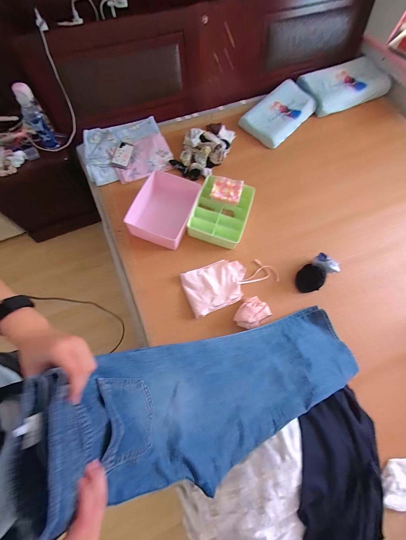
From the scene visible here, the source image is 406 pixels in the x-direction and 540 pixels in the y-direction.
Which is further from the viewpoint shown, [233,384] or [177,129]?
[177,129]

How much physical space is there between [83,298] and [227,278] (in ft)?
3.312

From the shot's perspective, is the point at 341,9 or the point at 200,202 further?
the point at 341,9

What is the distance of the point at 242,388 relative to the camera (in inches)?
23.24

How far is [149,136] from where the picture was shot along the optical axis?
1156 millimetres

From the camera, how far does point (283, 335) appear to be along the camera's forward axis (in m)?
0.795

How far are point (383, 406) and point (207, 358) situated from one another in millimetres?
731

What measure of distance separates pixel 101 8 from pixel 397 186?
158.3cm

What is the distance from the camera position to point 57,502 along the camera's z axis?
203 millimetres

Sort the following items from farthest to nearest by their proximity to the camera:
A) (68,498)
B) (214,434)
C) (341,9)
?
(341,9) → (214,434) → (68,498)

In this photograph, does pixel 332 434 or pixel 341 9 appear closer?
pixel 332 434

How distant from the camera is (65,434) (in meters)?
0.241

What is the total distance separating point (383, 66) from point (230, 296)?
5.441 ft

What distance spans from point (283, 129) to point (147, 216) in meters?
0.931

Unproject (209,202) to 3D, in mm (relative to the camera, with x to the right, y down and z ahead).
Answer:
(28, -310, 1018)

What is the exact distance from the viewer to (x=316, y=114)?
1.298 metres

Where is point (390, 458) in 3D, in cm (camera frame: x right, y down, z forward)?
(61.4, 62.1, 72.5)

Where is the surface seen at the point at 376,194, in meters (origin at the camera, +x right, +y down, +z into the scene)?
(0.898, -0.394, 1.175)

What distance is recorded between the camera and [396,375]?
84.3cm

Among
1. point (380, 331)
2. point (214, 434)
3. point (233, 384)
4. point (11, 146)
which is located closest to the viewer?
point (214, 434)

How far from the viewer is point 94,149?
3.566 ft

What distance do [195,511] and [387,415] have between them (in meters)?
0.736

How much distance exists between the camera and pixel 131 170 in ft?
3.551
